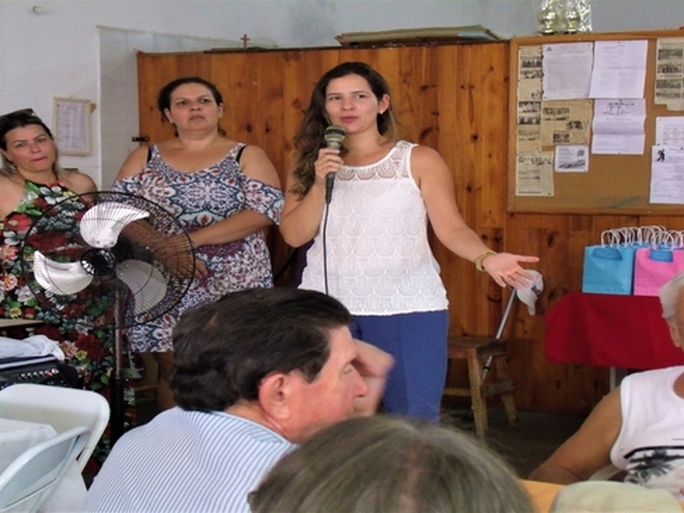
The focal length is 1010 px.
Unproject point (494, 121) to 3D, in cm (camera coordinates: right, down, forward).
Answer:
(73, -65, 487)

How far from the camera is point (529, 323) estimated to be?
4952 millimetres

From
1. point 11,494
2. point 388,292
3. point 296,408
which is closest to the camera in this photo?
point 296,408

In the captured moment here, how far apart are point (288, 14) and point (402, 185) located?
432 centimetres

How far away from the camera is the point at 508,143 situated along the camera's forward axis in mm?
4836

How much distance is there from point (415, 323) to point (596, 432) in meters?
0.70

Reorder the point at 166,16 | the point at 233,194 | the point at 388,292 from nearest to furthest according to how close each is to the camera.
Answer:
the point at 388,292, the point at 233,194, the point at 166,16

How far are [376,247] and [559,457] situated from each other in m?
0.86

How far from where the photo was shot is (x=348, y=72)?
2857mm

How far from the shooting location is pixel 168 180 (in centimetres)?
349

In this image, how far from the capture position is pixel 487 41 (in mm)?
4892

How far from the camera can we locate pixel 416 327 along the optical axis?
9.08 ft

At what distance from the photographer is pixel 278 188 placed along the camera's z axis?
3.52 metres

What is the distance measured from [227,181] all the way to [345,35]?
1870mm

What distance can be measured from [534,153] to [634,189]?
1.59 ft

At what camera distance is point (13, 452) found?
81.6 inches

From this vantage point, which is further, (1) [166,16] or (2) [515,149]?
(1) [166,16]

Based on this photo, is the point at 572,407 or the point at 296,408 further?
the point at 572,407

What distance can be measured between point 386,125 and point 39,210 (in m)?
1.27

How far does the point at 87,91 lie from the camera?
5.62 metres

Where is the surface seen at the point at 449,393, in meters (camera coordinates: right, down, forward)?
(0.51, 0.65, 4.83)

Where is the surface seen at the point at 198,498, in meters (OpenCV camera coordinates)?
(-0.17, 0.29, 1.22)

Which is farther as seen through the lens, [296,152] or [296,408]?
[296,152]
